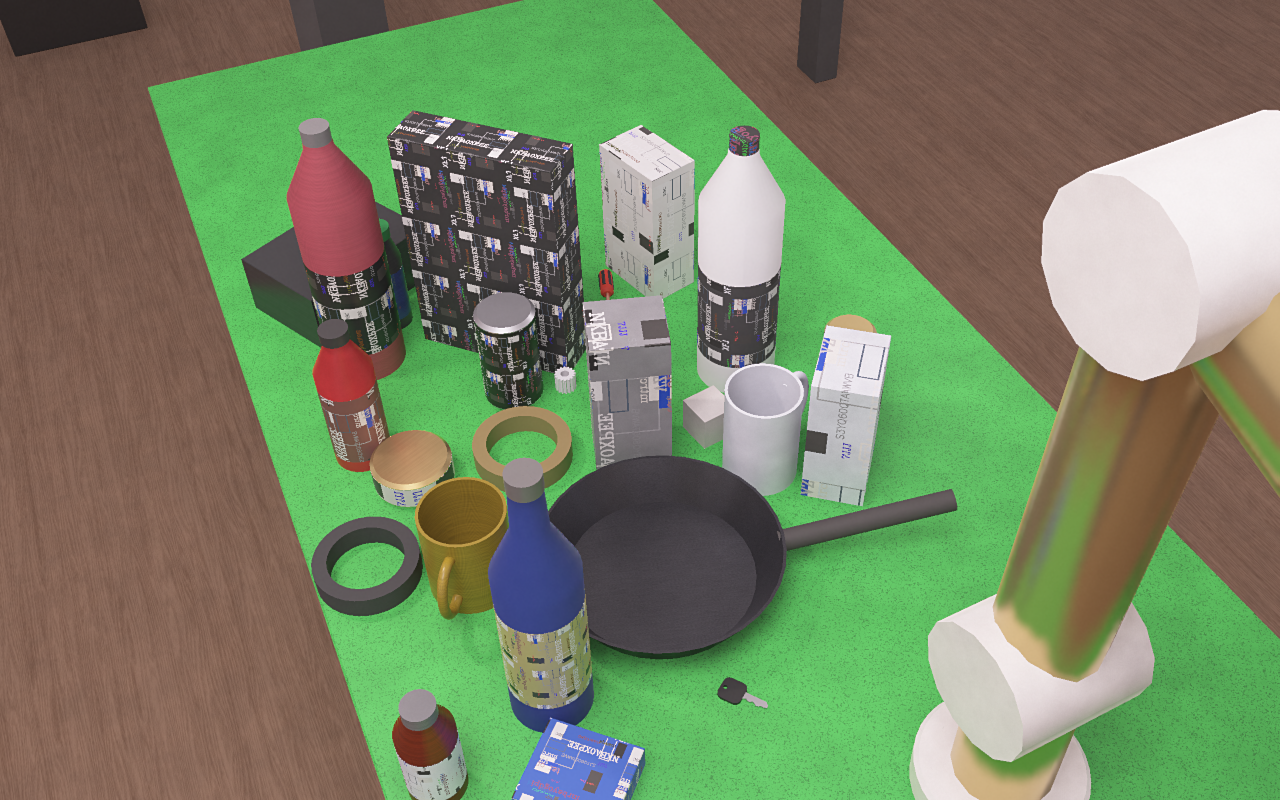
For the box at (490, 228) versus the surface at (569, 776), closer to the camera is the surface at (569, 776).
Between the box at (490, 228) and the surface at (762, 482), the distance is 0.39 m.
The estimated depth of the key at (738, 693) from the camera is 1.15 m.
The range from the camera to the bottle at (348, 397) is 1.28 m.
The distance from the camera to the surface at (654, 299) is 1.26 m.
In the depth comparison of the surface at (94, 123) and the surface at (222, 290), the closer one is the surface at (222, 290).
